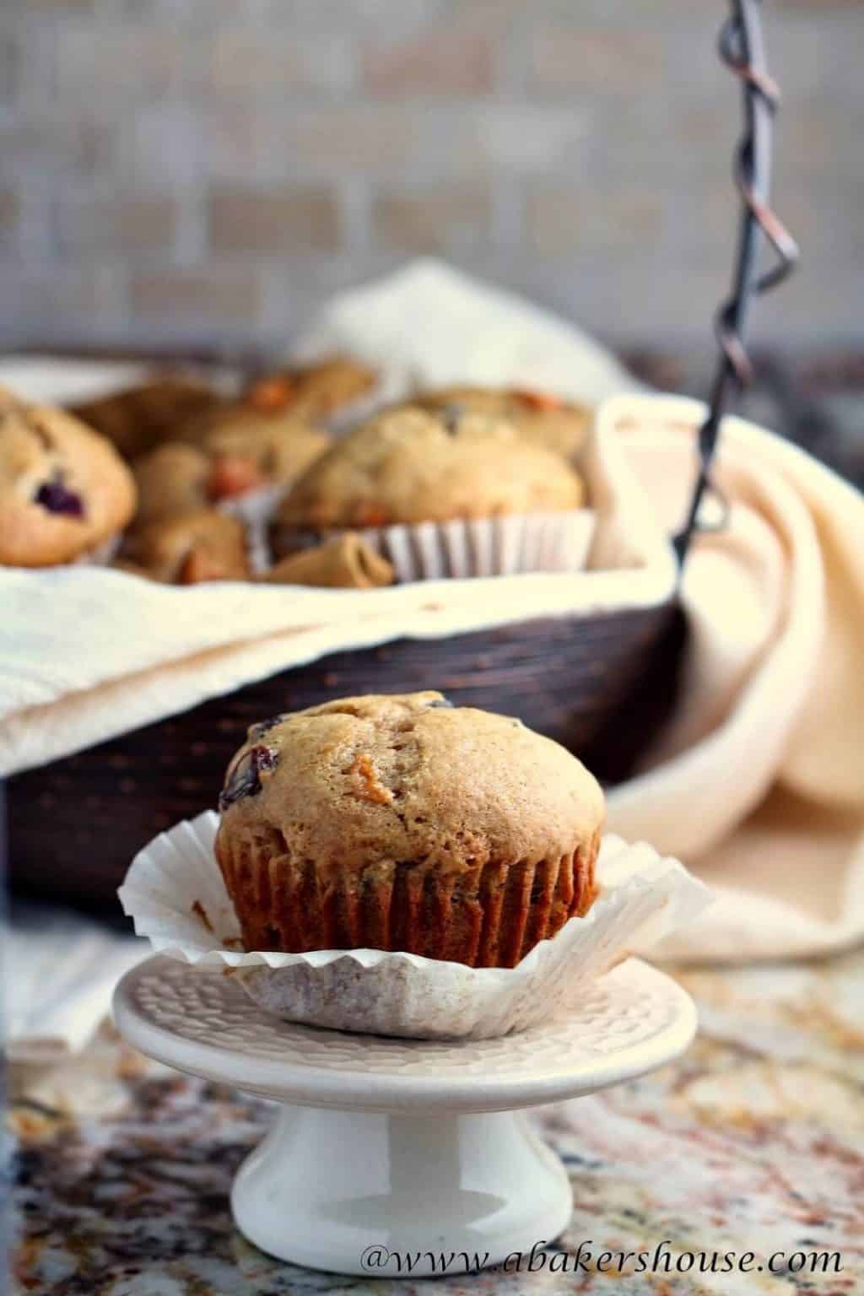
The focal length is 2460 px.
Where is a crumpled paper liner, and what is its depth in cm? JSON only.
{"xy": [403, 981], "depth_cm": 42.5}
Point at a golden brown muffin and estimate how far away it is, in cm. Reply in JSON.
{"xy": [406, 832], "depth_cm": 43.3}
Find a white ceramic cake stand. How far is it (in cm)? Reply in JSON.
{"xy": [402, 1112], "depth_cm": 41.3}
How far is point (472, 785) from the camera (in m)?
0.436
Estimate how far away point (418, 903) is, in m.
0.435
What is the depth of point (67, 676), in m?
0.527
